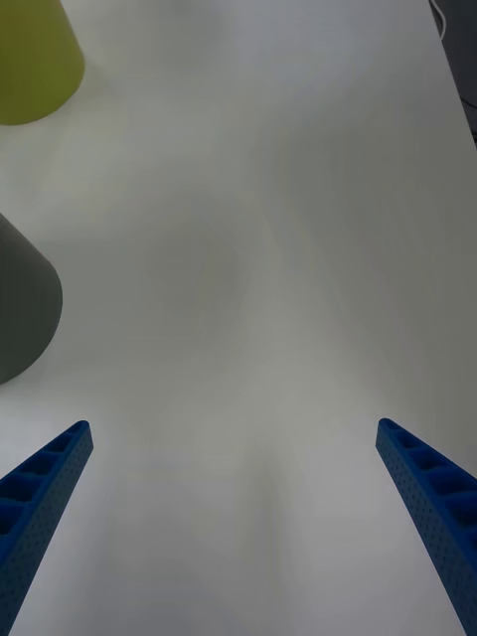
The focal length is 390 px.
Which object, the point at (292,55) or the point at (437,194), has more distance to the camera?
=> The point at (292,55)
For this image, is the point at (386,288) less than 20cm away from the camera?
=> No
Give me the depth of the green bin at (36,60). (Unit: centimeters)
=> Roughly 41.8cm
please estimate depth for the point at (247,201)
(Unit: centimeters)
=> Roughly 40.6cm
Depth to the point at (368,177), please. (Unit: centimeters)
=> Roughly 39.7cm
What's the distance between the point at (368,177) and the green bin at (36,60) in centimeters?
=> Roughly 37.6cm
